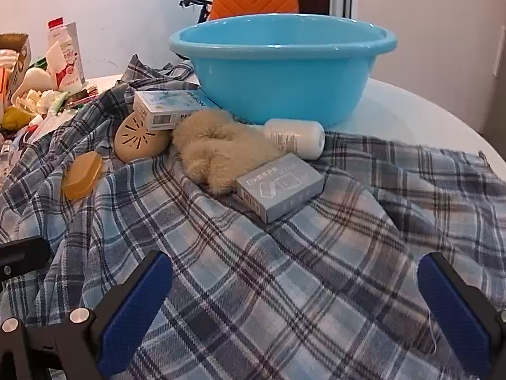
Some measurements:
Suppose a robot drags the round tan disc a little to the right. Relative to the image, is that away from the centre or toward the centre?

toward the centre

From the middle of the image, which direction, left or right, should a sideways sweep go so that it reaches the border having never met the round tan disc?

right

